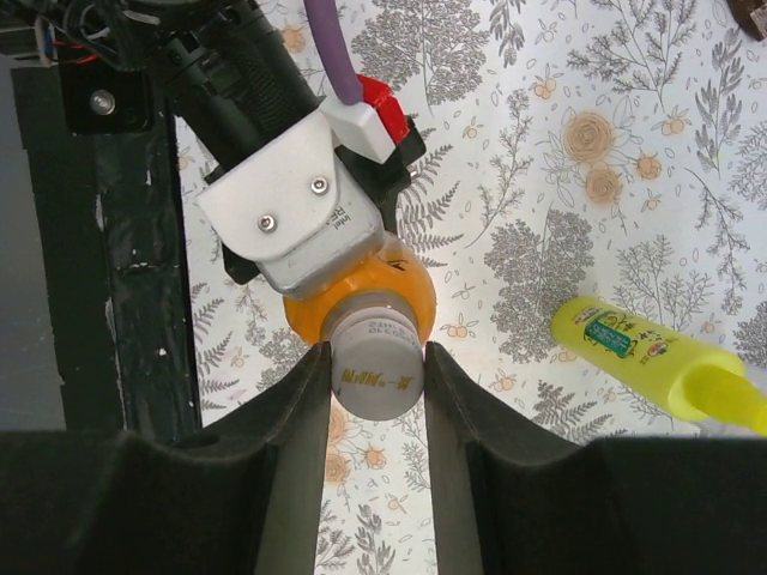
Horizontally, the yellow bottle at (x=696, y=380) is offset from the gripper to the right.
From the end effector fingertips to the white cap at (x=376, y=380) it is 1.0 cm.
